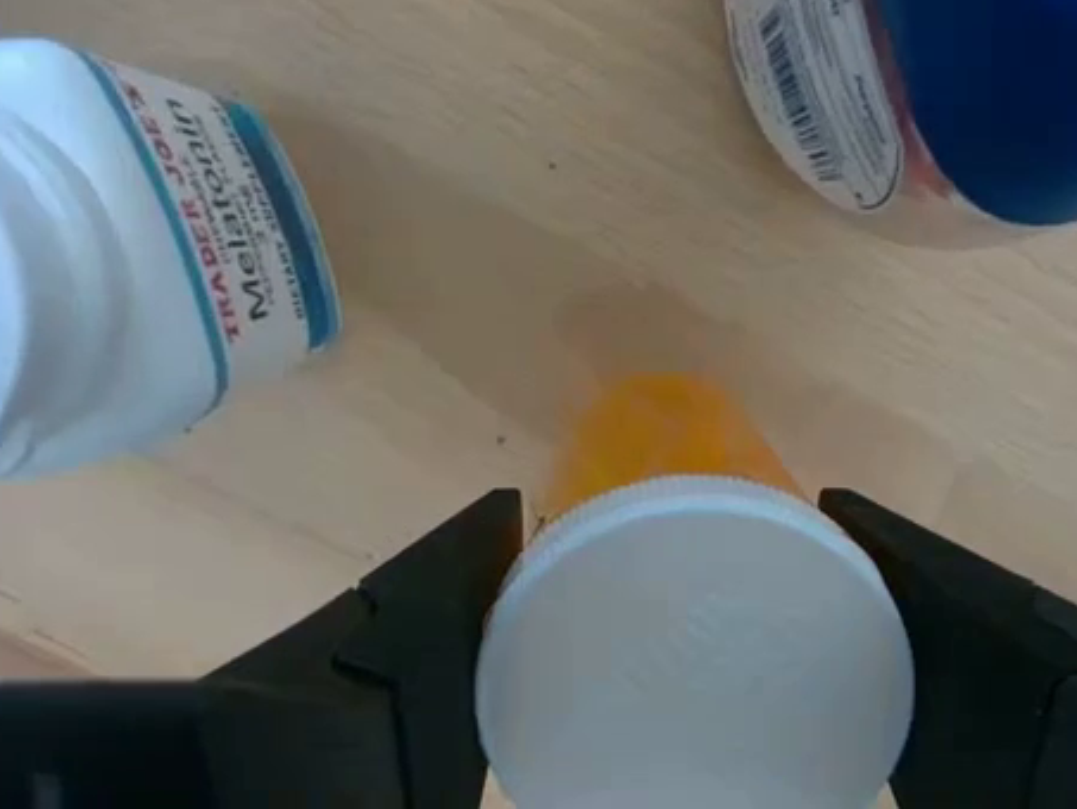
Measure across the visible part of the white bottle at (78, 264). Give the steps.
Actual size ≈ 4.9 cm
Endpoints: (52, 41), (101, 454)
Size in the image = √((101 − 52)² + (454 − 41)²) = 416 px
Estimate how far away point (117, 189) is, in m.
0.087
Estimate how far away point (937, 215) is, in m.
0.099
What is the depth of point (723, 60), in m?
0.148
